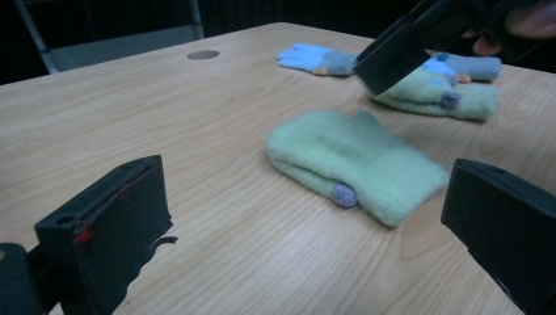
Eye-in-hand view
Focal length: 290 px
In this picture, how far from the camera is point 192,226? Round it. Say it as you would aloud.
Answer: seven inches
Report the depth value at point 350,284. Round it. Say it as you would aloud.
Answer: five inches
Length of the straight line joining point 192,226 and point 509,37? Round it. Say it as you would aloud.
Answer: seven inches
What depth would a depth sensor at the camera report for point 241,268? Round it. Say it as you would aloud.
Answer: six inches
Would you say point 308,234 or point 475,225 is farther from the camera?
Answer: point 308,234
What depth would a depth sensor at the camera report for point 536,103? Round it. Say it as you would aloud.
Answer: eleven inches
